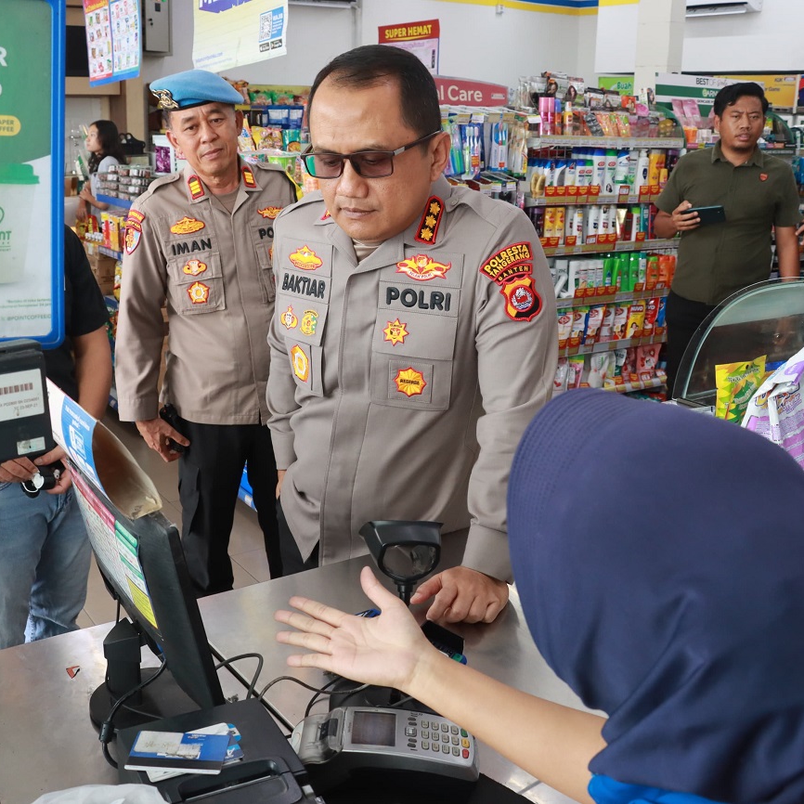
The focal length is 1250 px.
Is the gap between the camera and the officer wearing sunglasses at pixel <402, 334> smaller than 400 centimetres? Return a boolean.
Answer:
True
What's the depth of the pos monitor at pixel <149, 614> in this frame? Give it in cm. A rough figure will do. Digits only.
Answer:
124
Depth estimate for the glass display case, please. Give it in cm. A rough figure will do. Digits only.
Answer:
201
Checking: how far is the spot at <211, 455> from the glass display case at pixel <764, 328>? Give it in cm. A rough figure will do. Digits only.
Answer:
114
What's the depth of the spot at <667, 628> in this frame? Give it in cm. A rough figure will do. Digits only.
Answer:
89
What's the distance from my viewpoint to the spot at <211, 455>? Give it in cm. A rough figure will do. Digits only.
Answer:
259
What's the straight distance from the pos monitor at pixel <149, 614> over to the officer wearing sunglasses at pixel <402, 334>? Give it in cm. A rough figure will do. Digits only.
Answer:
64
